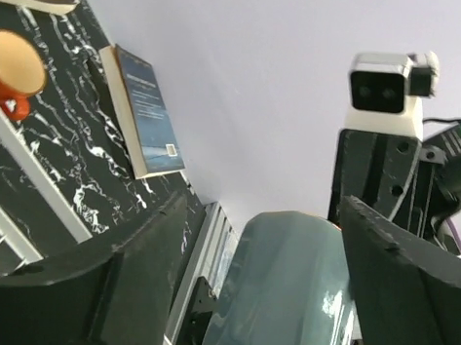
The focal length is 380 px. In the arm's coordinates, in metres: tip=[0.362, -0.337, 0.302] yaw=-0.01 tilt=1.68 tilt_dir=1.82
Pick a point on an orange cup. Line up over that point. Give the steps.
Orange cup: at (6, 61)
Going straight down, the gripper lands: left of the image
Offset right in the image ≈ -0.071 m (measured parallel to the ground, though from here the point appears right of the landing spot)
Offset up in the image ≈ 0.220 m
Image right, in the arm's axes = (cos(yaw), sin(yaw)) = (cos(-0.01), sin(-0.01)) = (1.000, -0.010)
Image up, in the arm's axes = (-sin(yaw), cos(yaw)) = (0.010, 1.000)
Move = offset right × image right + offset up × image up = -0.071 × (1.000, -0.010) + 0.220 × (0.010, 1.000) = (-0.069, 0.221) m
Goal = tip + move = (0.362, -0.337) + (-0.069, 0.221) = (0.293, -0.116) m
Length of the move = √((-0.069)² + 0.221²) = 0.232 m
Lined up to begin with (within 0.02 m)? 0.232 ≥ 0.02, so no
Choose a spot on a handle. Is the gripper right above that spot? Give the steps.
Handle: at (20, 112)
Going straight down, the gripper lands: left of the image
Offset right in the image ≈ -0.028 m (measured parallel to the ground, though from here the point appears right of the landing spot)
Offset up in the image ≈ 0.201 m
Image right, in the arm's axes = (cos(yaw), sin(yaw)) = (cos(-0.01), sin(-0.01)) = (1.000, -0.010)
Image up, in the arm's axes = (-sin(yaw), cos(yaw)) = (0.010, 1.000)
Move = offset right × image right + offset up × image up = -0.028 × (1.000, -0.010) + 0.201 × (0.010, 1.000) = (-0.026, 0.201) m
Goal = tip + move = (0.362, -0.337) + (-0.026, 0.201) = (0.336, -0.136) m
Length of the move = √((-0.026)² + 0.201²) = 0.203 m
Lined up (within 0.02 m)? 0.203 ≥ 0.02, so no
